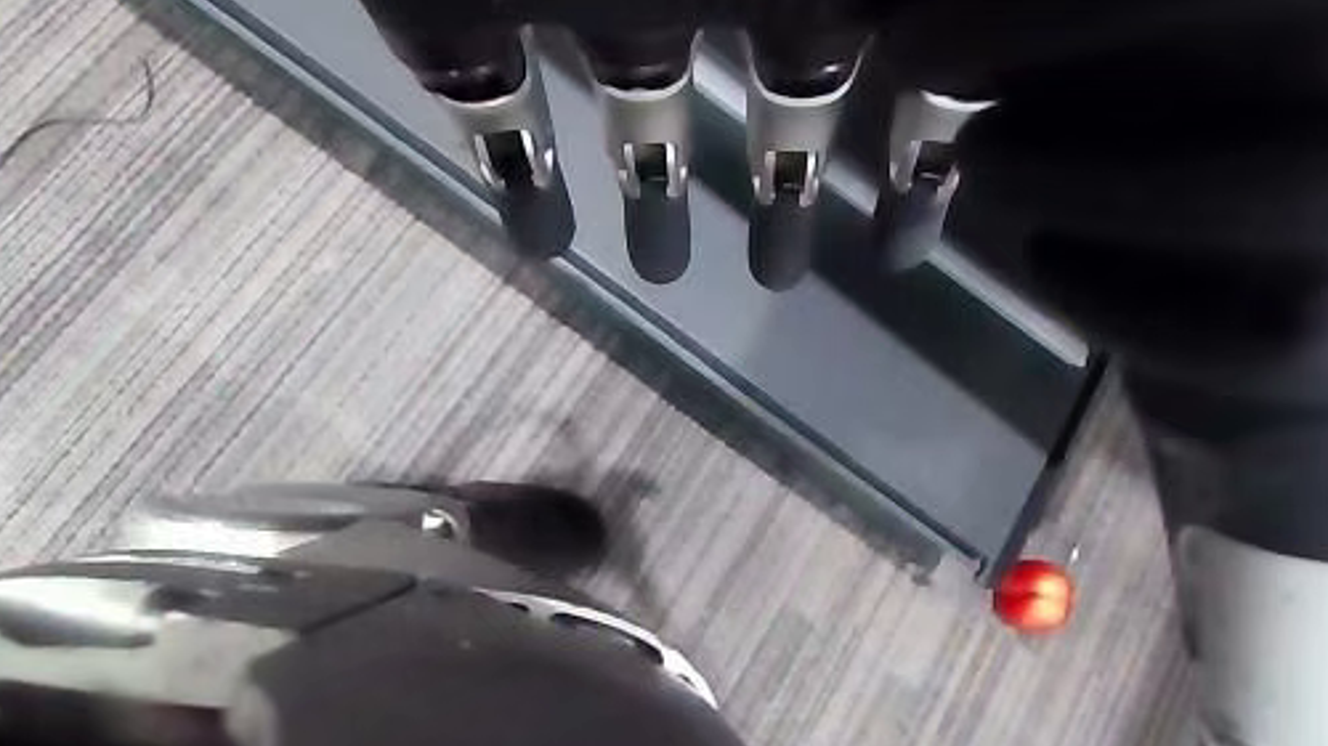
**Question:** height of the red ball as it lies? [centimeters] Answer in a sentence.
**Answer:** It stands 4.2cm high.

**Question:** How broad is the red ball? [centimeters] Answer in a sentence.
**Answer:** I'd estimate 6.2cm.

